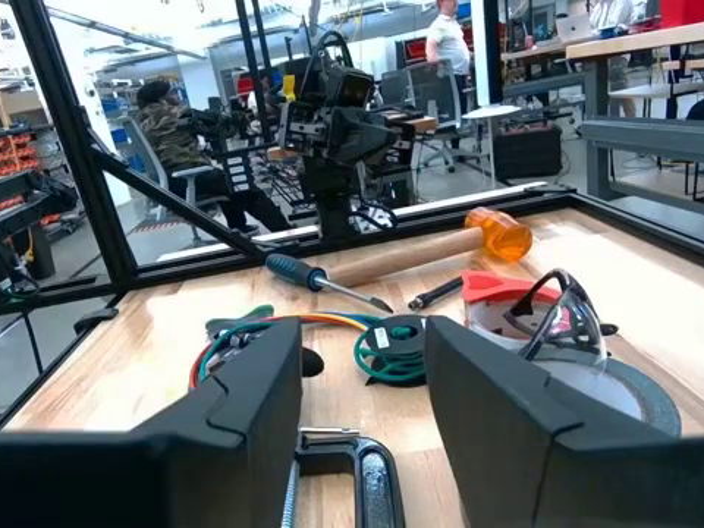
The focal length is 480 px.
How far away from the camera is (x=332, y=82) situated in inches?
23.78

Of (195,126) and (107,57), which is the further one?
(107,57)

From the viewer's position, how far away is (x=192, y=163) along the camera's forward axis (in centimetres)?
253.0

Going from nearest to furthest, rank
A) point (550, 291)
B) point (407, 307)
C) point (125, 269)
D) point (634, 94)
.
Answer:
1. point (550, 291)
2. point (407, 307)
3. point (125, 269)
4. point (634, 94)

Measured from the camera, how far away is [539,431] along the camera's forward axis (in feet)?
0.207

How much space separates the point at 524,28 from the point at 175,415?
18.755 feet

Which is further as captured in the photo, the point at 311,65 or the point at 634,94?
the point at 634,94

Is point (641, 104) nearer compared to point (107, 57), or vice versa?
point (641, 104)

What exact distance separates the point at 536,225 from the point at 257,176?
6.277 ft

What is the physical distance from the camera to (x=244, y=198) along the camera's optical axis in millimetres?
2533

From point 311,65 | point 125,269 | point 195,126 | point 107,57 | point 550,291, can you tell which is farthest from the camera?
point 107,57

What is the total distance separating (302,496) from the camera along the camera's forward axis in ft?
1.009

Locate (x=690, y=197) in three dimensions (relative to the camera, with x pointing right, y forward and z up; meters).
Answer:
(1.158, 1.712, 0.230)

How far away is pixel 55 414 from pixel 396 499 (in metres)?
0.358

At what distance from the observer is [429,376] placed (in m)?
0.103

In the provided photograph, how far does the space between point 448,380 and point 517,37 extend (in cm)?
565.3

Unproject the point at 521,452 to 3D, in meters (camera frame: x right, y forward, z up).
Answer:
(0.023, 0.068, -0.026)

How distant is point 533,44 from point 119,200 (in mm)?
5103

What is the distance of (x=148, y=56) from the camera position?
445.2 centimetres

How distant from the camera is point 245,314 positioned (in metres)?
0.596

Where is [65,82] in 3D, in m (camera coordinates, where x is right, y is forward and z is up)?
(-0.411, 0.646, 0.260)

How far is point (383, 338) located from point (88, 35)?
16.656 feet

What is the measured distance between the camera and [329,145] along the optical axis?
55.8cm
